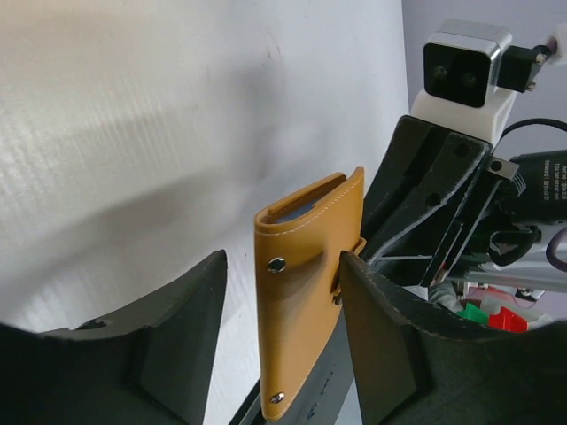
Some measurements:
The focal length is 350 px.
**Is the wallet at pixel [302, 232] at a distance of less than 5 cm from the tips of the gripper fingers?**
Yes.

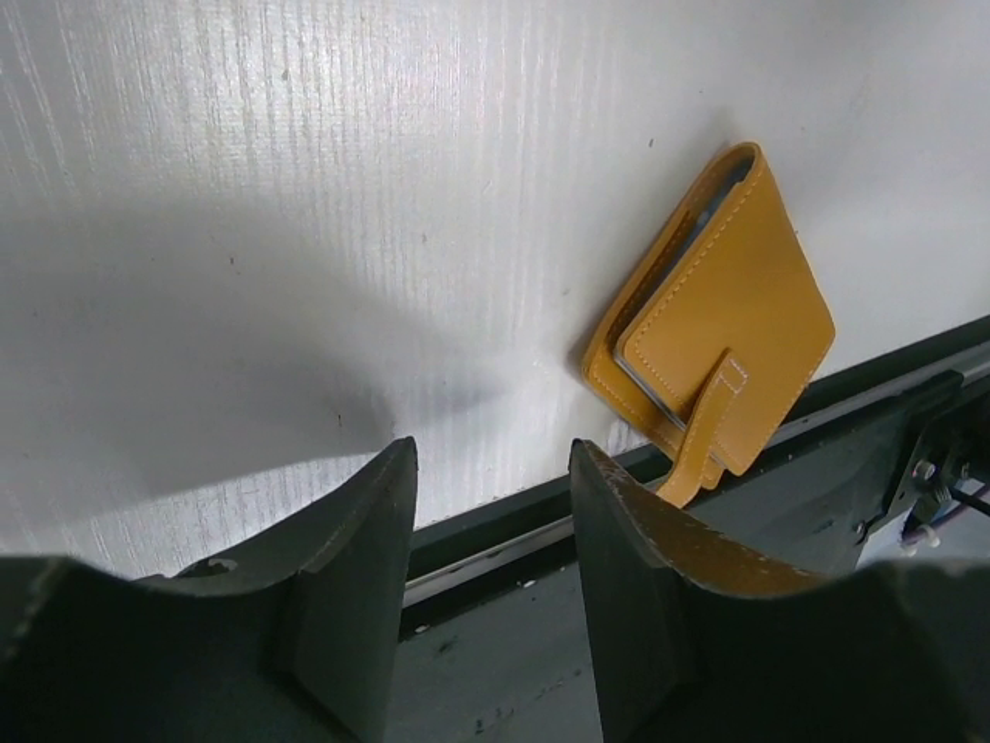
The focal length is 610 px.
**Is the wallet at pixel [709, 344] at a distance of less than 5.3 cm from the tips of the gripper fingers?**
No.

